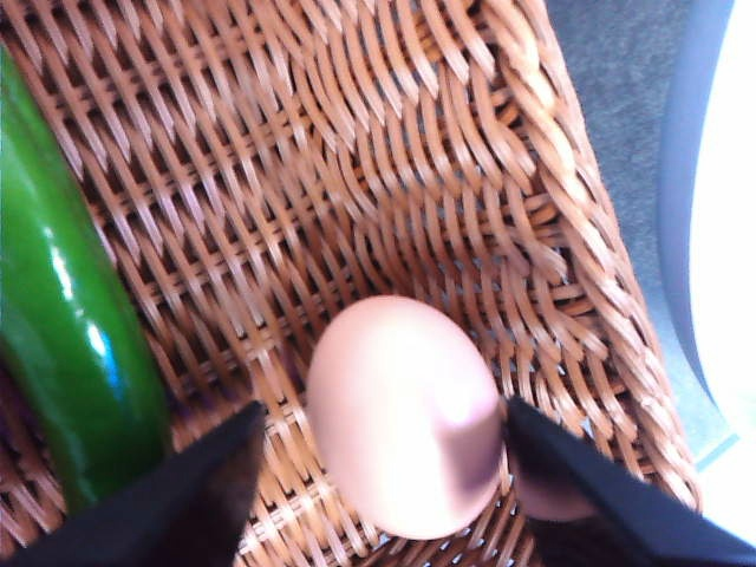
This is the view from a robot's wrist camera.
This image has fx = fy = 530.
Q1. Jaw opening for the egg at (x=402, y=414), in millimeters? Roughly is fine. Digits only.
A1. 43

Q2. The basket at (x=473, y=177) to the egg at (x=402, y=414), how far, in millimeters? Roughly is fine. Digits only.
A2. 53

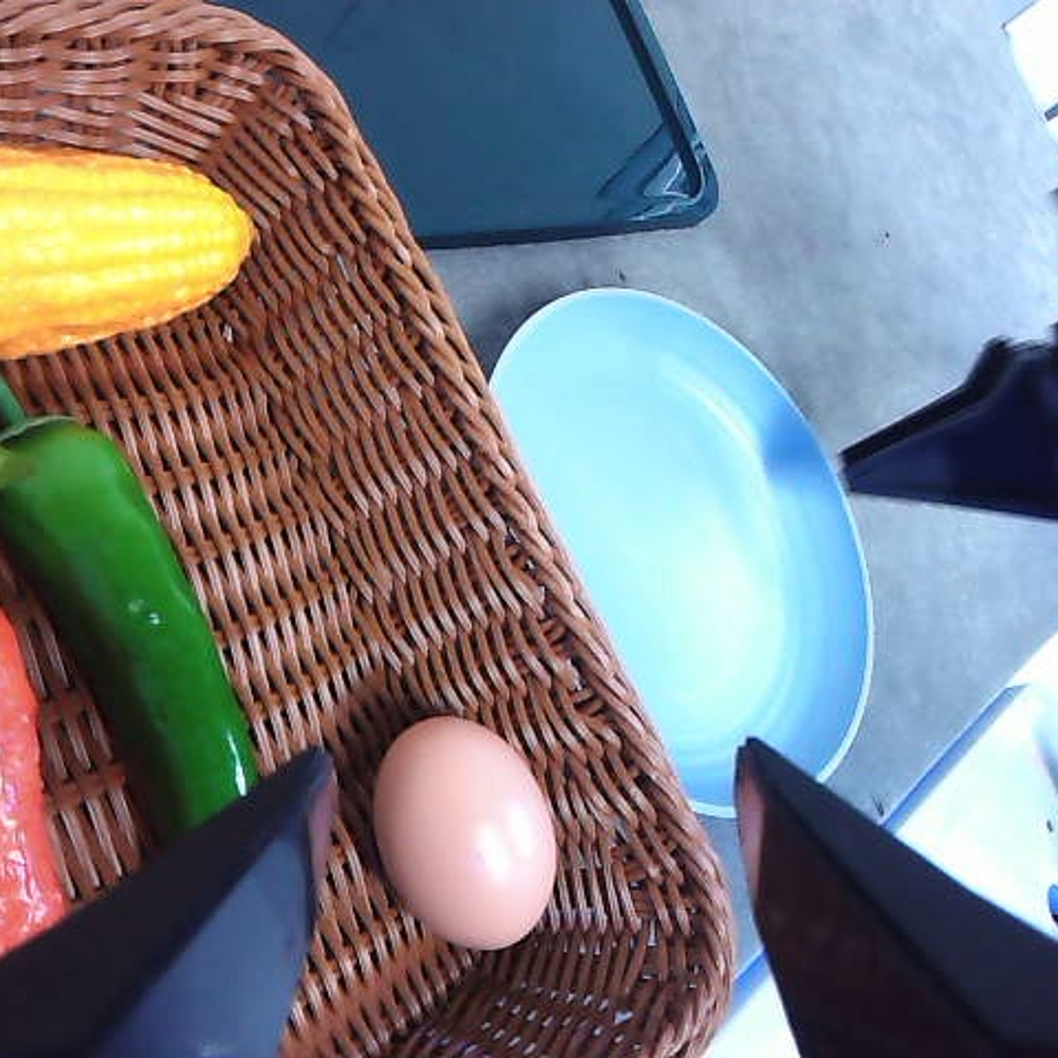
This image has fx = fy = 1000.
Q3. The egg at (x=466, y=834) to the basket at (x=543, y=660), how far, in millimeters? Roughly is fine. Digits only.
A3. 52

